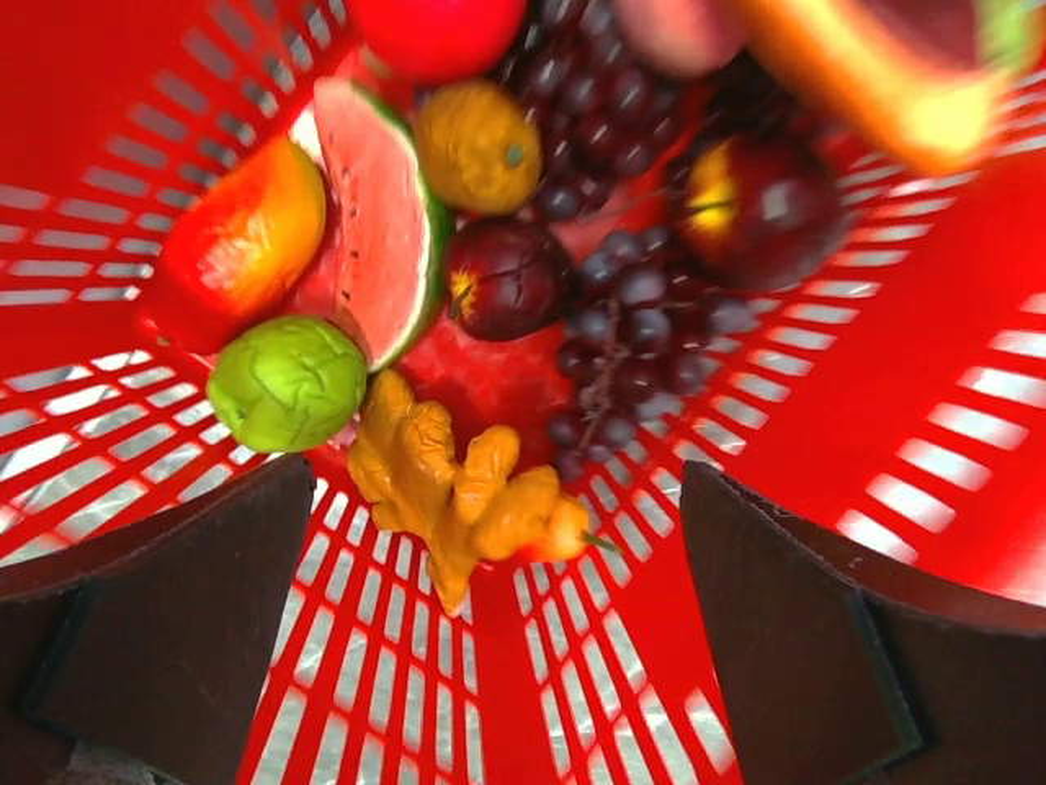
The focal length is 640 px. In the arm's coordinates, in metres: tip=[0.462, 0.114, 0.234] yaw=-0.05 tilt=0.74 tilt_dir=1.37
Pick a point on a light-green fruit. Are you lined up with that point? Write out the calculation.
Light-green fruit: at (288, 383)
Going straight down, the gripper lands at: (458, 368)
Offset right in the image ≈ -0.080 m
Offset up in the image ≈ 0.000 m
Image right, in the arm's axes = (cos(yaw), sin(yaw)) = (cos(-0.05), sin(-0.05)) = (0.999, -0.050)
Image up, in the arm's axes = (-sin(yaw), cos(yaw)) = (0.050, 0.999)
Move = offset right * image right + offset up * image up = -0.080 * (0.999, -0.050) + 0.000 * (0.050, 0.999) = (-0.080, 0.004) m
Target = tip + move = (0.462, 0.114) + (-0.080, 0.004) = (0.382, 0.118) m
Distance to move = sqrt((-0.080)^2 + 0.004^2) = 0.080 m
Lined up (within 0.02 m)? 0.080 >= 0.02, so no
